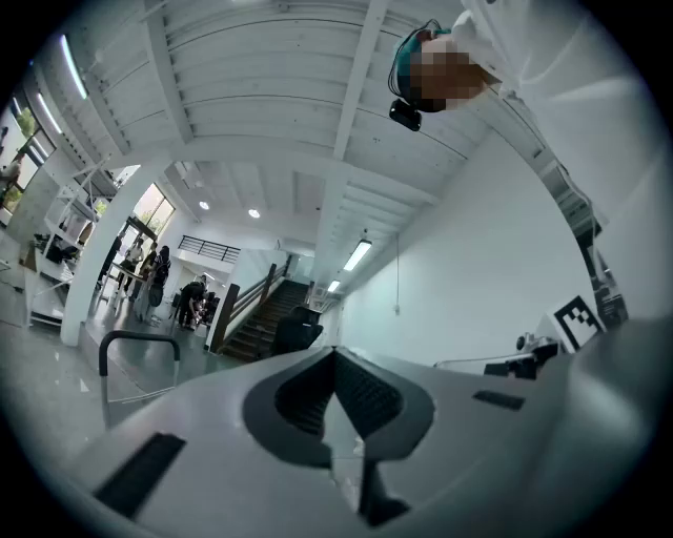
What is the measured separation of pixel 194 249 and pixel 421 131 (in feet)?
27.930

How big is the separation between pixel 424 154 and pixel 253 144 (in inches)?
70.44

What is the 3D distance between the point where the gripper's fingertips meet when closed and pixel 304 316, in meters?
1.474

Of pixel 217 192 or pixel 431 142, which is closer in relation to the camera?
pixel 431 142

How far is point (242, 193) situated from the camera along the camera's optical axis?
5.395 m

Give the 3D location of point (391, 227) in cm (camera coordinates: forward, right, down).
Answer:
(237.2, 85.9, -65.9)

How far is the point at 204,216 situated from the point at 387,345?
344.12 inches

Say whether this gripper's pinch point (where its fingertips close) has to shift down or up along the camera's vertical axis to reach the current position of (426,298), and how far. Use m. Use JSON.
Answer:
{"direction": "down", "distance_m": 0.255}

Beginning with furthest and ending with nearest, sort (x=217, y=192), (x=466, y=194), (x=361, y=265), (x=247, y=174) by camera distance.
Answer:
1. (x=217, y=192)
2. (x=247, y=174)
3. (x=361, y=265)
4. (x=466, y=194)

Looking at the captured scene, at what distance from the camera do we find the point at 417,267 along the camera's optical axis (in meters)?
1.774

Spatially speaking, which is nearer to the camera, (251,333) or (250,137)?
(250,137)

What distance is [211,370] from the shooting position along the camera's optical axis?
57.87 inches

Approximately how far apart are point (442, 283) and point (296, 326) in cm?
145.6

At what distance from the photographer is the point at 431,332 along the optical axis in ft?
4.280

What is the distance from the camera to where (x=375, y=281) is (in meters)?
3.029

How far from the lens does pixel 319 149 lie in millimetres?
1384

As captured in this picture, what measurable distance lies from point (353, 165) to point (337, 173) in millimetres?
191

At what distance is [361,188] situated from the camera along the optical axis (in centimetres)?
184.1

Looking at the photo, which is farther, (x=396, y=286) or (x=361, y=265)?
(x=361, y=265)

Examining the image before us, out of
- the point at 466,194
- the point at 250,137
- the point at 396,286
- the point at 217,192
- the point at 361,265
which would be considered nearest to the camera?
the point at 466,194

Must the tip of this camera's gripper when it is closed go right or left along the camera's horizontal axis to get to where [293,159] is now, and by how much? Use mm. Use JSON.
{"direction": "left", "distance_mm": 439}

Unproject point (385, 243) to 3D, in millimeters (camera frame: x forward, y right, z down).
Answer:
(2777, 876, -474)

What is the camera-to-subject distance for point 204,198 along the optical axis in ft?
18.487

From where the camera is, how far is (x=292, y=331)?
1462 mm

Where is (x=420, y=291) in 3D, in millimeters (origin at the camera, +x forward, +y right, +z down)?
(1642, 926, 248)

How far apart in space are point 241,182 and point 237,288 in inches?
178.73

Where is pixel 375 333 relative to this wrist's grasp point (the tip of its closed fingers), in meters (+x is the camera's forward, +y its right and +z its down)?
(2.338, 0.629, 0.999)
